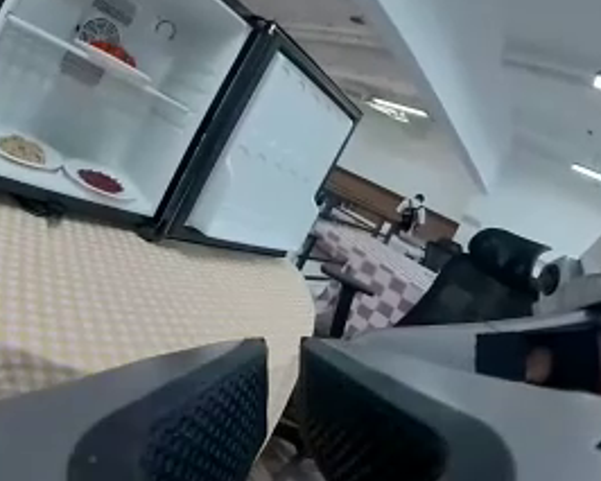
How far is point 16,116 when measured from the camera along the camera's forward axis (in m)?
0.509

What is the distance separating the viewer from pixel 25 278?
13.89 inches

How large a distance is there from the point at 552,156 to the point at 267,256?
6175 mm

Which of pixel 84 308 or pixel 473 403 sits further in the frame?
pixel 84 308

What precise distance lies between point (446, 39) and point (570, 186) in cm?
417.5

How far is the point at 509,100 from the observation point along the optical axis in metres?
4.247

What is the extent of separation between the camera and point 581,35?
7.794 ft

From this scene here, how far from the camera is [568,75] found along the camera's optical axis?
308.6cm

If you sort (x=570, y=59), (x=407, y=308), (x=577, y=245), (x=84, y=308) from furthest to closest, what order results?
(x=577, y=245) > (x=570, y=59) > (x=407, y=308) > (x=84, y=308)

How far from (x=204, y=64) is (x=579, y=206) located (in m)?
6.359

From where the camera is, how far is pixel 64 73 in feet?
1.742

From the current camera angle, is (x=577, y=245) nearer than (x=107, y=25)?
No

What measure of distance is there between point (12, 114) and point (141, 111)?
0.911ft

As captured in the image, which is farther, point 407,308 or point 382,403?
point 407,308

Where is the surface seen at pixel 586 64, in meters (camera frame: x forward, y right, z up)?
(2.752, 3.111, 1.707)

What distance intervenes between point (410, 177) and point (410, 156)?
35.7cm

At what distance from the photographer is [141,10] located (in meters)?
0.559

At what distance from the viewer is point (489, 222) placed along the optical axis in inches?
216.80

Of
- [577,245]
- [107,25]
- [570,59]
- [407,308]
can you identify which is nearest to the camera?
[107,25]

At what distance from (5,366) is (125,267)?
0.844 feet

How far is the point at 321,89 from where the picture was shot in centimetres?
72.0

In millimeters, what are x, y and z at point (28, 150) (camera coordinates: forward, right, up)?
(472, -469, 137)

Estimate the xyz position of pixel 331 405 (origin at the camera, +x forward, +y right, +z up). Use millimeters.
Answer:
(101, 9, -50)
